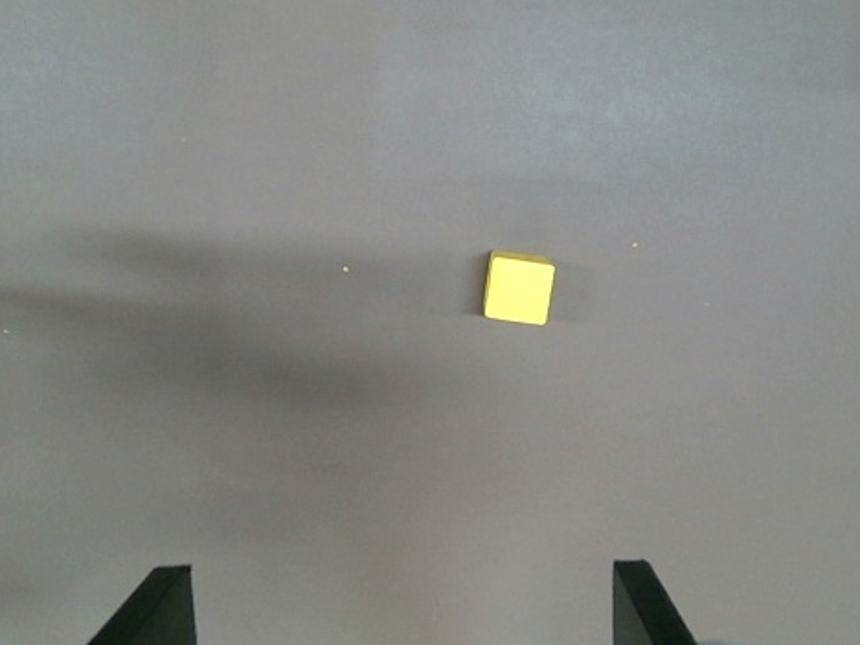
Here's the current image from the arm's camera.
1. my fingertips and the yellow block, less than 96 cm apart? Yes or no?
Yes.
